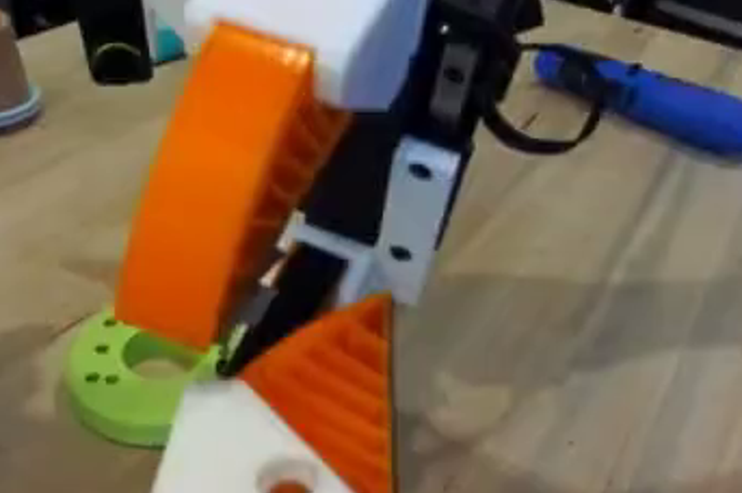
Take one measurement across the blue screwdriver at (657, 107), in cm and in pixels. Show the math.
Physical size ≈ 4.3 cm
Edges: (651, 128), (668, 77)
Size in pixels = √((668 - 651)² + (128 - 77)²) = 54 px
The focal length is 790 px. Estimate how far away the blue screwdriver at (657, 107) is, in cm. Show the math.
Depth = focal length · physical size / size in pixels = 790 · 4.3 / 54 = 62.9 cm
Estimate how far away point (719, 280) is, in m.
0.503
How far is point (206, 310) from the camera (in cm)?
13.7
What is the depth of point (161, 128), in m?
0.586
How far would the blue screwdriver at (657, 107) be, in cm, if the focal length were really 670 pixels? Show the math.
Depth = focal length · physical size / size in pixels = 670 · 4.3 / 54 = 53.4 cm
